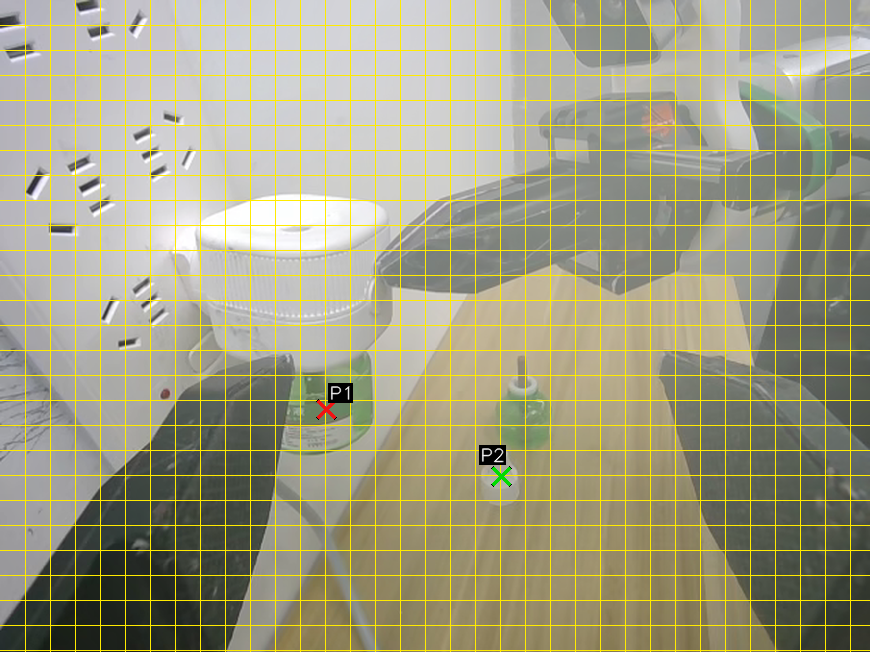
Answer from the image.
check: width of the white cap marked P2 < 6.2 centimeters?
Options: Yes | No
Yes
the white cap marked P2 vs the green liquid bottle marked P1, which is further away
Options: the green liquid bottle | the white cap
the white cap
